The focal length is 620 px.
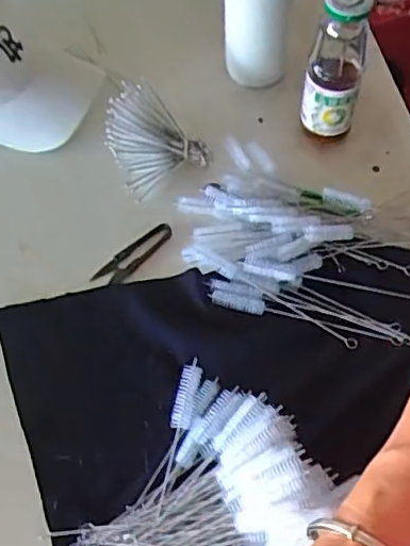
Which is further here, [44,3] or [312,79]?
[44,3]

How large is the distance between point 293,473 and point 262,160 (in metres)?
0.391

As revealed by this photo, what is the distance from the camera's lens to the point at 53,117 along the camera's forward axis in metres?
0.781

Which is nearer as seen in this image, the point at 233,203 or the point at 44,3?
the point at 233,203

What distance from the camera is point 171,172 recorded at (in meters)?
0.730

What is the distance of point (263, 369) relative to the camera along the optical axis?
1.955ft

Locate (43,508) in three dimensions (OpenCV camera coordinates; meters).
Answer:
(-0.142, 0.207, 0.531)

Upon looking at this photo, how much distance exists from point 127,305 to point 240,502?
263 millimetres

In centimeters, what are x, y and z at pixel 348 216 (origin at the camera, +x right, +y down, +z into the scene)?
(15.4, -5.8, 67.1)

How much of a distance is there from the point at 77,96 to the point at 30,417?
16.29 inches

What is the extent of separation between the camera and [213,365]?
1.966ft

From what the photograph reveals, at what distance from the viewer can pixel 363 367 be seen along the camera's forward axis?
59.0 centimetres

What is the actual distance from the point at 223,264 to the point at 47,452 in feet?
0.824

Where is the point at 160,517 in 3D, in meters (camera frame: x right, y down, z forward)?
(-0.036, 0.198, 0.482)

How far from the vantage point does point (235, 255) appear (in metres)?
0.653

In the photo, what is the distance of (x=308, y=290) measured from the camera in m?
0.624

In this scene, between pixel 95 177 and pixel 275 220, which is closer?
pixel 275 220

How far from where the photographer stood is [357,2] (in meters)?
0.612

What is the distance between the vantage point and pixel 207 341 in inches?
24.05

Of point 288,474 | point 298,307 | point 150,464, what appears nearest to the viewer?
point 288,474

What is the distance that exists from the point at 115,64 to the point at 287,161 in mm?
305

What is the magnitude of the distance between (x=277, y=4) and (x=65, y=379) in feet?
1.635

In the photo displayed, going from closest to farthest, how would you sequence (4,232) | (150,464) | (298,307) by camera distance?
(150,464)
(298,307)
(4,232)
